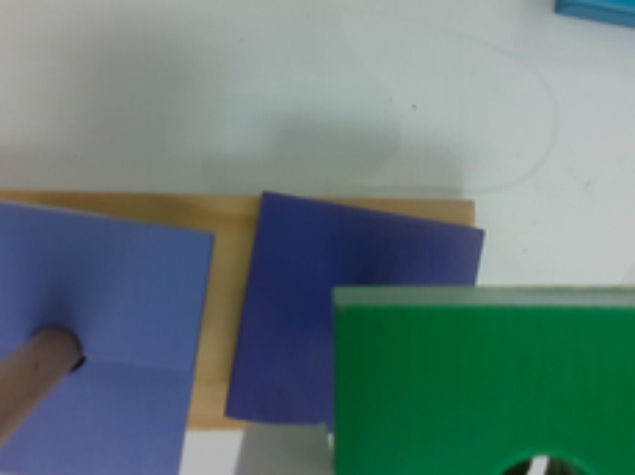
Input: What's the camera depth reading for the surface at (x=592, y=4)? Answer in m. Just the number.
Output: 0.308
Input: Compute the depth of the surface at (x=534, y=28) in camera coordinates. Answer in m. Just the number.
Output: 0.326
Input: How far back from the lens is the surface at (x=310, y=412)? Answer in m. Just the number.
Output: 0.287
